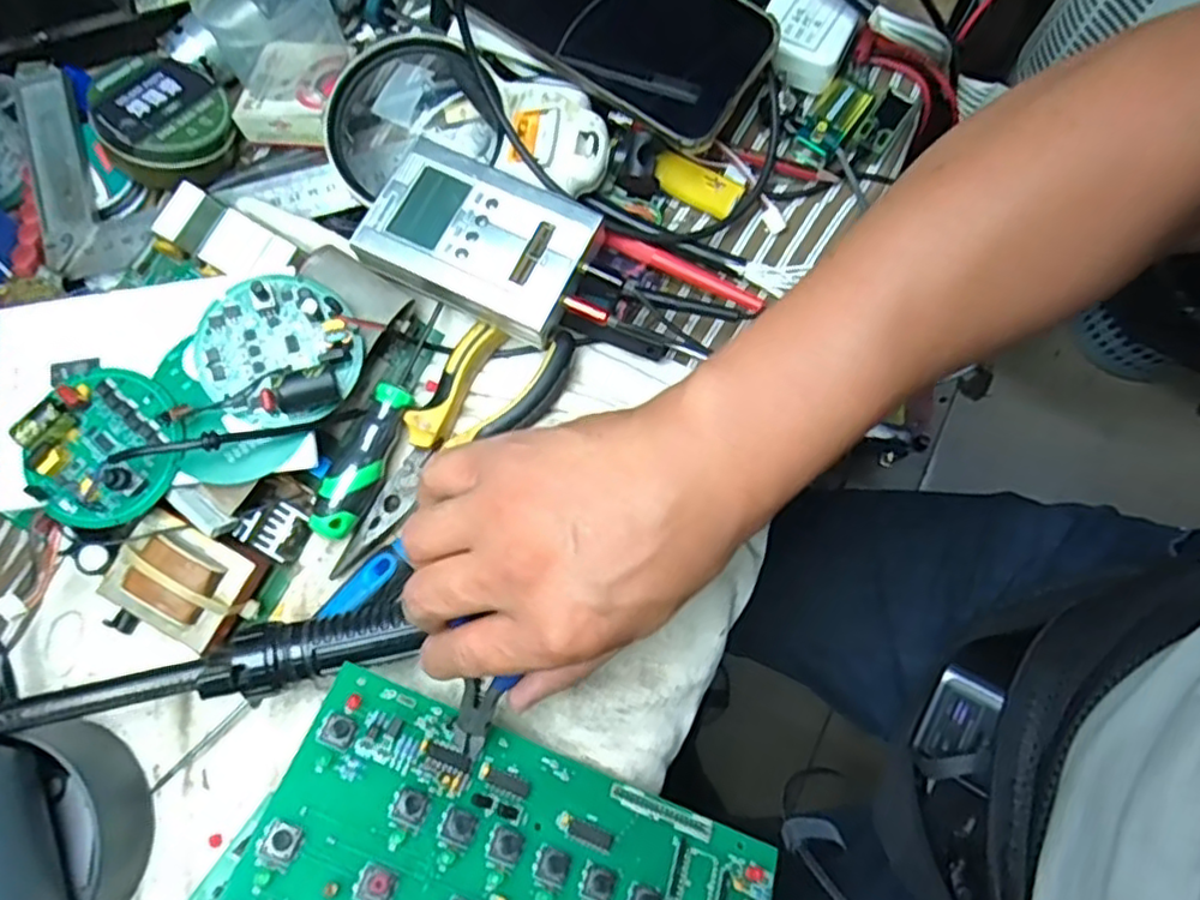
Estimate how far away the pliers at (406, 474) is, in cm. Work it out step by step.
Edges: (335, 564), (570, 372)
Real span across the line of sight ≈ 14.6 cm
Span in the image = √((570 - 335)² + (564 - 372)²) = 303 px
Focal length ≈ 760 px
Distance = focal length · real span / span in the image = 760 · 14.6 / 303 = 36.6 cm
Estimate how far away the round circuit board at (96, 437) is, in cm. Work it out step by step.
Edges: (10, 437), (185, 437)
Real span across the line of sight ≈ 7.8 cm
Span in the image = 185 - 10 = 175 px
Distance = focal length · real span / span in the image = 760 · 7.8 / 175 = 33.9 cm
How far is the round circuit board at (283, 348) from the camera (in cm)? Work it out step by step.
Edges: (190, 346), (365, 346)
Real span across the line of sight ≈ 8.0 cm
Span in the image = 365 - 190 = 175 px
Distance = focal length · real span / span in the image = 760 · 8.0 / 175 = 34.7 cm
